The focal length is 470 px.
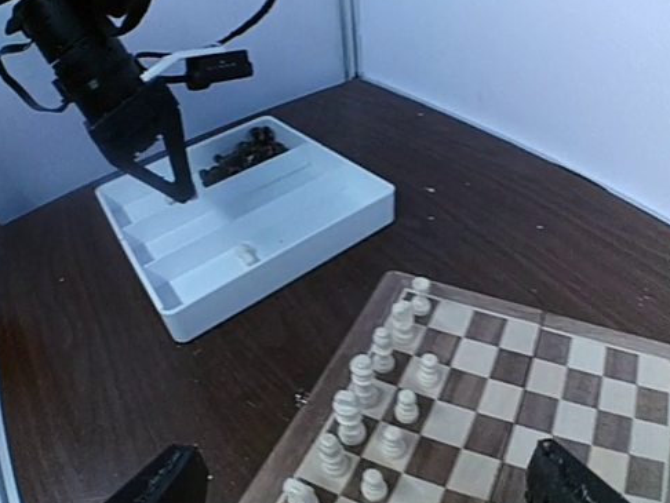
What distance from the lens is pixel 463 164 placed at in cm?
59.3

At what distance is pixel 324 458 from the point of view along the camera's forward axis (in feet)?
0.934

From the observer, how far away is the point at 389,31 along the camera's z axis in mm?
770

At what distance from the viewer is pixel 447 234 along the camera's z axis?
0.489 metres

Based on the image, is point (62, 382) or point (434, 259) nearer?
point (62, 382)

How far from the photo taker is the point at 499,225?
1.620ft

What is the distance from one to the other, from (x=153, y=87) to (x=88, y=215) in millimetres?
355

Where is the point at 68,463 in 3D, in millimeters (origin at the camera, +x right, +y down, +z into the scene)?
(-217, 174, 312)

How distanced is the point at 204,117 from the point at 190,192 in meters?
0.459

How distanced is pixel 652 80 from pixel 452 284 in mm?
347

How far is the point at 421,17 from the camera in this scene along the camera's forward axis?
69.6 centimetres

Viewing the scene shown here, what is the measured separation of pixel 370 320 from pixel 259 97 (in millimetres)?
586

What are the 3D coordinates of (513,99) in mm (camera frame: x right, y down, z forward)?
(261, -220, 624)

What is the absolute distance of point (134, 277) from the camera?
476 millimetres

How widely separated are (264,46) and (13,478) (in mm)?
749

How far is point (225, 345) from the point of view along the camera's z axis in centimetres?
40.1

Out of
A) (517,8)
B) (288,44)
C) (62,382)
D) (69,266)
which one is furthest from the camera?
(288,44)

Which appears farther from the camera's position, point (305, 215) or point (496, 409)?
point (305, 215)

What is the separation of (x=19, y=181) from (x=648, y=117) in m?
0.903

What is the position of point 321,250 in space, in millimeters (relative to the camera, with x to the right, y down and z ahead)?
(-13, -1, 460)

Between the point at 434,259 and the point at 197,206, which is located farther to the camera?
the point at 197,206

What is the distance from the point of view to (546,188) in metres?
0.541

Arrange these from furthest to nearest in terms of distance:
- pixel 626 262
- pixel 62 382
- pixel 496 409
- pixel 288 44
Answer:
pixel 288 44, pixel 626 262, pixel 62 382, pixel 496 409
